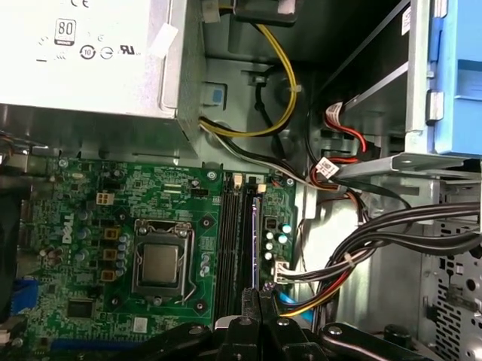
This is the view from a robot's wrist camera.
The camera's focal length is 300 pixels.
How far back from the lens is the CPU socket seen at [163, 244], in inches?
10.4
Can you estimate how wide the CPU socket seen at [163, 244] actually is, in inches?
1.9
